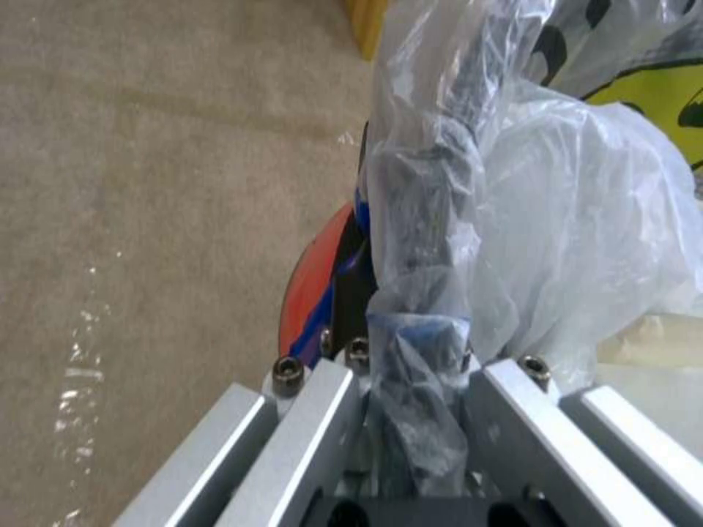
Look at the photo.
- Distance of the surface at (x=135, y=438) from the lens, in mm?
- 421 mm.
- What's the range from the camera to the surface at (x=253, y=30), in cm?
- 90.0 cm.
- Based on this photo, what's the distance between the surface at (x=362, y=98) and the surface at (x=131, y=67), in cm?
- 51.7 cm.
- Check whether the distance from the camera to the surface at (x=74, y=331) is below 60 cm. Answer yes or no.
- Yes.
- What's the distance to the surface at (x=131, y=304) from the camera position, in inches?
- 19.3 in.
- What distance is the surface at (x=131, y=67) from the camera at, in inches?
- 27.5 in.
